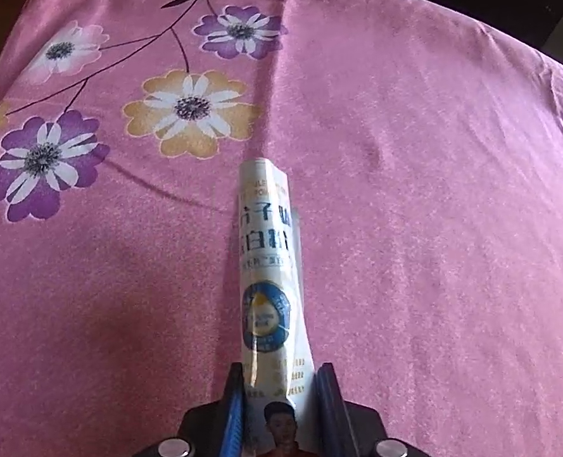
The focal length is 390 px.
From the viewpoint of this photo, the point at (488, 199) is 20.8 centimetres away.
When the point at (125, 332) and the point at (161, 142) are compared by camera distance, the farther is the point at (161, 142).
Looking through the camera, the point at (138, 257) is about 15.3 centimetres away.
From the viewpoint of this photo, the point at (4, 100) is 19.1 centimetres away.
